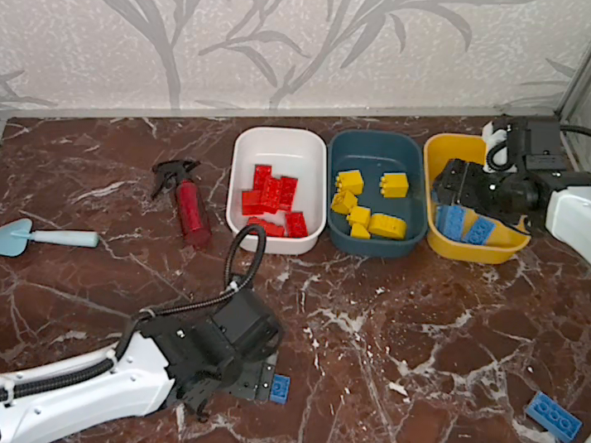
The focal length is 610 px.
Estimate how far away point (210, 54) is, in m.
1.167
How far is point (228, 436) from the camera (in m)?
0.838
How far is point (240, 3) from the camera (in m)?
1.082
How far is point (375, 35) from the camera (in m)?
1.142
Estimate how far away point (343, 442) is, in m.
0.835
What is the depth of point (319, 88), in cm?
122.8
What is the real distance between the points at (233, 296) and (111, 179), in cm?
53.2
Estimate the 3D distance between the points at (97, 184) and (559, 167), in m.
0.763
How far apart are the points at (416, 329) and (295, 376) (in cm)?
20.6
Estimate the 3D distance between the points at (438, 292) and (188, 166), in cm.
48.5
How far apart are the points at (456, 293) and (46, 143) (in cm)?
79.9
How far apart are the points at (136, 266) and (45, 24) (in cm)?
47.0
